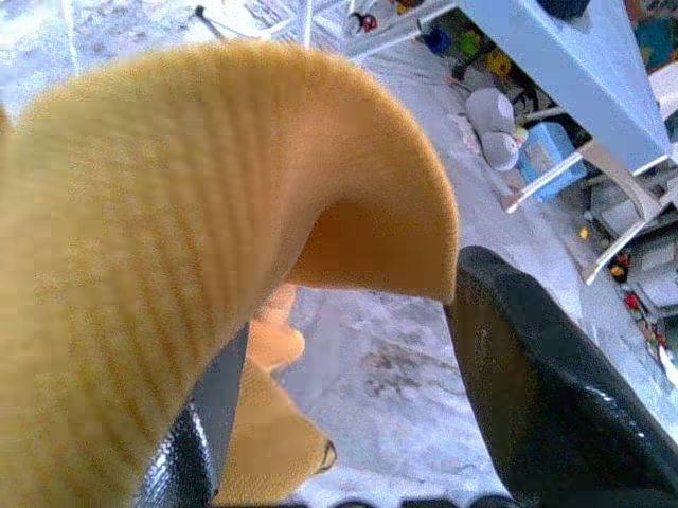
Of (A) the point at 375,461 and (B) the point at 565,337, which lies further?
(A) the point at 375,461

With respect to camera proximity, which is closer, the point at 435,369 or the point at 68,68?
the point at 68,68

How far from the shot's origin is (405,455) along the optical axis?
0.98 metres

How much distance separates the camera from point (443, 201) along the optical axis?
62 millimetres

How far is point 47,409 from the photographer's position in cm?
5.2

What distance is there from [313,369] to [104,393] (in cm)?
90.9

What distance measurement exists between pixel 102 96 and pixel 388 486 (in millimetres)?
1037

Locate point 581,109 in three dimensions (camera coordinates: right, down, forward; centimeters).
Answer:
(26.8, -15.4, 47.1)

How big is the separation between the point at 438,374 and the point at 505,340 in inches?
44.26

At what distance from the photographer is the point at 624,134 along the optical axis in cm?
48.6

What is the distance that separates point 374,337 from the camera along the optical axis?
1.05 m

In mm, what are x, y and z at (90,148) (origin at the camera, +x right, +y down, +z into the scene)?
(-30, -12, 51)

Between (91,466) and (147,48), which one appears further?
(147,48)

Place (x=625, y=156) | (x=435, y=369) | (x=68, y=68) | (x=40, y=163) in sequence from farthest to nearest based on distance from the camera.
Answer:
1. (x=435, y=369)
2. (x=68, y=68)
3. (x=625, y=156)
4. (x=40, y=163)

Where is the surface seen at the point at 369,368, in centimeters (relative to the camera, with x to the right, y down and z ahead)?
(7.3, 28.2, 101.0)

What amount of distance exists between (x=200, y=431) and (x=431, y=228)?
4.6 cm

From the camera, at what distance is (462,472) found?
105.0 centimetres

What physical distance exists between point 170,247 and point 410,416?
106.6 cm

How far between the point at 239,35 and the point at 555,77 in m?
0.95

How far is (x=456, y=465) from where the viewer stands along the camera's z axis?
1.05 metres

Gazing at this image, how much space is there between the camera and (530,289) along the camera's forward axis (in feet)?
0.23

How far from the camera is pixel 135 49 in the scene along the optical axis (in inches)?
38.48

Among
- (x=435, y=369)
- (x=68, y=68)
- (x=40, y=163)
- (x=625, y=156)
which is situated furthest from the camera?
(x=435, y=369)
